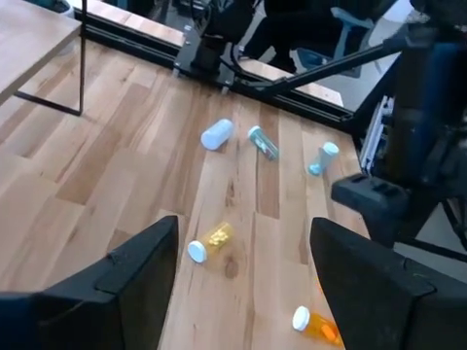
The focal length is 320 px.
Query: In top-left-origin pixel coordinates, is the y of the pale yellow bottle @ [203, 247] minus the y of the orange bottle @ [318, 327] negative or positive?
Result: negative
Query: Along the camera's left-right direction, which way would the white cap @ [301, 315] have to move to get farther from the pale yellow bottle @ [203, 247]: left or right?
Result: right
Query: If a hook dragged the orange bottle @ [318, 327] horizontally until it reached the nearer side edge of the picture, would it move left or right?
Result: right
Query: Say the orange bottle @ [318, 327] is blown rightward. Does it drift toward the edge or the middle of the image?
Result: the edge
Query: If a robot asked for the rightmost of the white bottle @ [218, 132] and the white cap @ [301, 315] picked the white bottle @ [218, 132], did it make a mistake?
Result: yes
